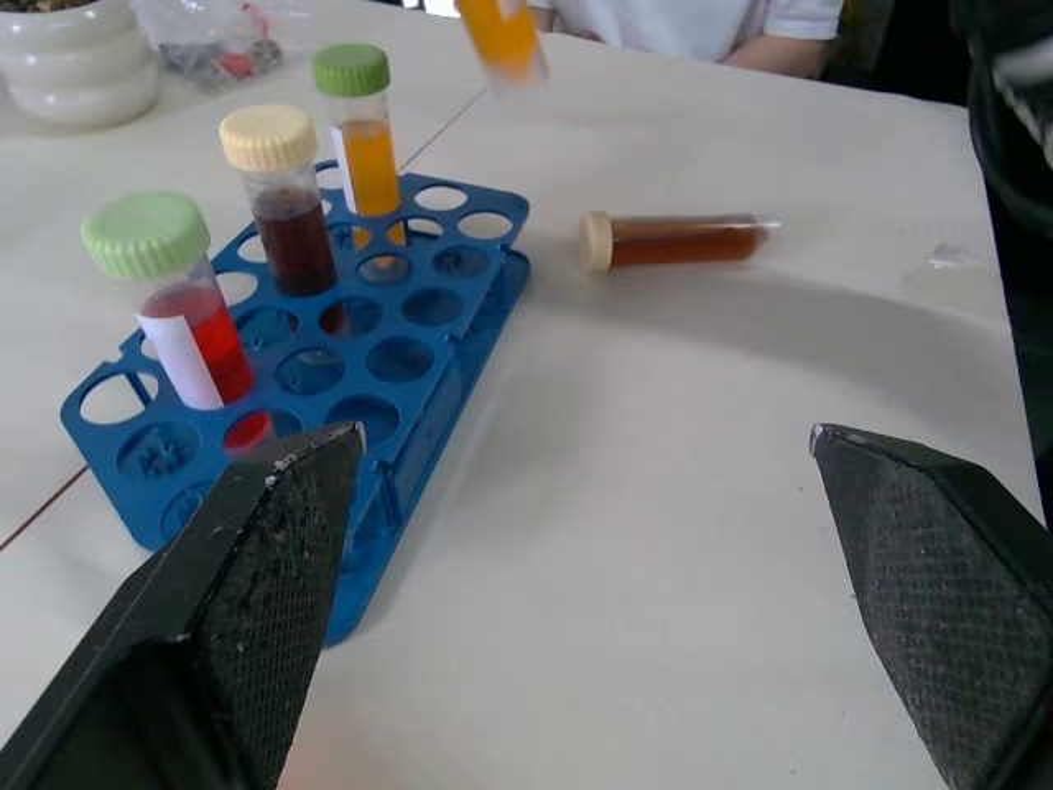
Operator: Suppose the ribbed pale green cap at <152, 234> gets flicked horizontally so it crosses the whole picture before leaving. Does it go right or left?
Robot: right
Operator: Using clock directions with 12 straight ahead, is the ribbed pale green cap at <152, 234> nearer 3 o'clock or 9 o'clock for someone behind the camera facing the same way?
Robot: 9 o'clock
